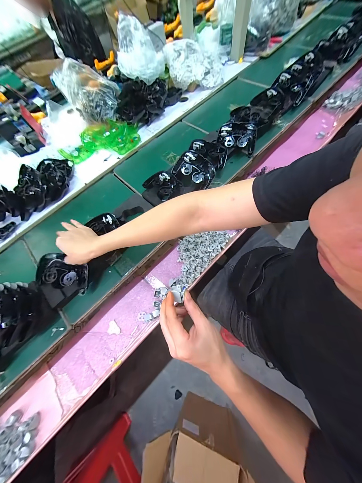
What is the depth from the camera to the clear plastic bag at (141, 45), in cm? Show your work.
Opposite edges: (132, 16), (132, 79)
Real size parallel to the image plane: about 28.5 cm
Size in pixels = 79 - 16 = 63 px
Focal length: about 150 px
Distance = focal length * real size / size in pixels = 150 * 28.5 / 63 = 67.9 cm
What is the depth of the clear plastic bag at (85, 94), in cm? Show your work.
Opposite edges: (51, 76), (115, 116)
Real size parallel to the image plane: about 32.7 cm
Size in pixels = sqrt((115 - 51)^2 + (116 - 76)^2) = 75 px
Distance = focal length * real size / size in pixels = 150 * 32.7 / 75 = 65.4 cm
